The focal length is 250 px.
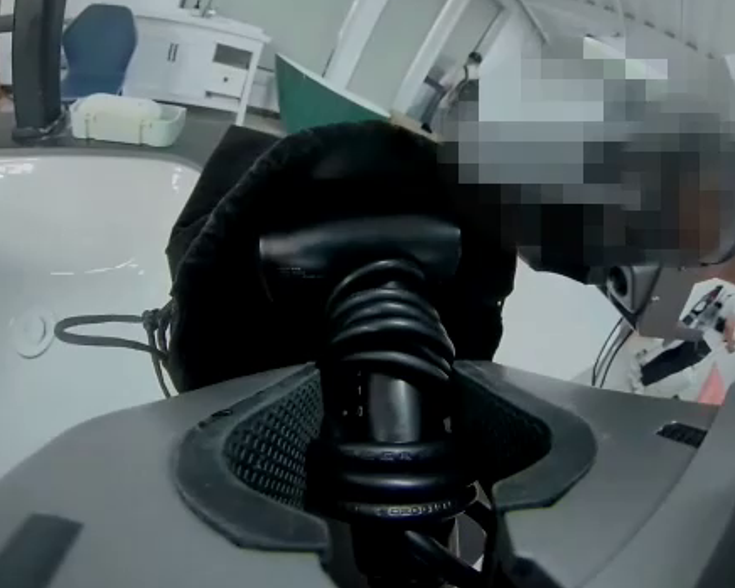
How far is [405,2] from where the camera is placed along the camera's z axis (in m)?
1.637

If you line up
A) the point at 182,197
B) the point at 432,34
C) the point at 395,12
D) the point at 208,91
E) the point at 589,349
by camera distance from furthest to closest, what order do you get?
the point at 432,34 → the point at 395,12 → the point at 208,91 → the point at 589,349 → the point at 182,197

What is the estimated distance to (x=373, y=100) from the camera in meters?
2.580

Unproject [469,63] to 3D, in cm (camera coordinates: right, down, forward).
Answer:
(125.2, -278.4, 218.0)

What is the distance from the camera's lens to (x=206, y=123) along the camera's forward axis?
25.1cm

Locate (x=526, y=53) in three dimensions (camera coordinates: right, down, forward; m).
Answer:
(2.468, -3.590, 2.384)

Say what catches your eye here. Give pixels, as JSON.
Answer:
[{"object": "black hair dryer", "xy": [383, 314]}]

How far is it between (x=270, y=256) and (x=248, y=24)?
114.06 inches

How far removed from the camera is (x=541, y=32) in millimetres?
2009

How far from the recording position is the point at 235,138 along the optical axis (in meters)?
0.252

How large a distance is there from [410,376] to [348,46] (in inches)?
122.90

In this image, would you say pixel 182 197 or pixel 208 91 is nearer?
pixel 182 197

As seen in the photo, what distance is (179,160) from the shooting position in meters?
0.200

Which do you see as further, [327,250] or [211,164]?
[211,164]

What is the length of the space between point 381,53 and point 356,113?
3.584 ft

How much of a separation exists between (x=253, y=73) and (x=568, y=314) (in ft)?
8.516

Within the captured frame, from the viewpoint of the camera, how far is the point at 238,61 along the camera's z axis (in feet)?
4.293

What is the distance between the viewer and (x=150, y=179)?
0.187 m
